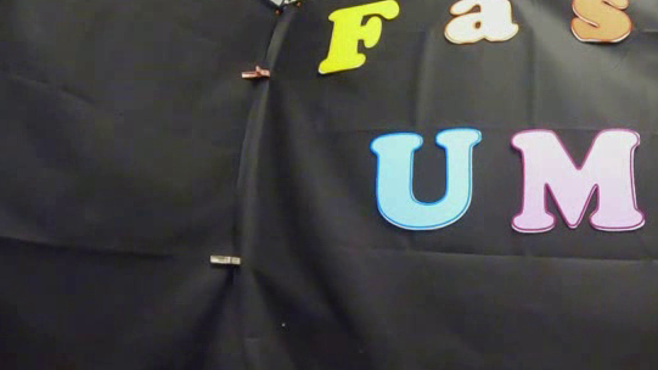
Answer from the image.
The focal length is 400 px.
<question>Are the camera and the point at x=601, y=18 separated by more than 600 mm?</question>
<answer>yes</answer>
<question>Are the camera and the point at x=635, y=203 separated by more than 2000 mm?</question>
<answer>no</answer>
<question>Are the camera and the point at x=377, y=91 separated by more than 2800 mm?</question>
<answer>no</answer>
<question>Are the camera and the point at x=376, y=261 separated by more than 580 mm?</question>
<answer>yes</answer>
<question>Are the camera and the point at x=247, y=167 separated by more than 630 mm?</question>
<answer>yes</answer>
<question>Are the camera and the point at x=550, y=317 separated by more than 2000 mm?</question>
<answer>no</answer>
